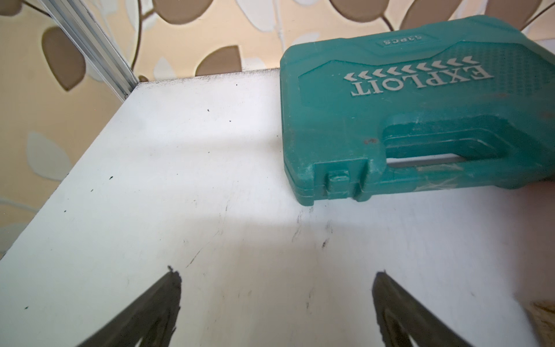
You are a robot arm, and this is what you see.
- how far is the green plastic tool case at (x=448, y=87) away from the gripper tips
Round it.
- 0.20 m
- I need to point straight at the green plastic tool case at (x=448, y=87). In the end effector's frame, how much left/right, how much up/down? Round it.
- right by 0.14 m, up by 0.07 m
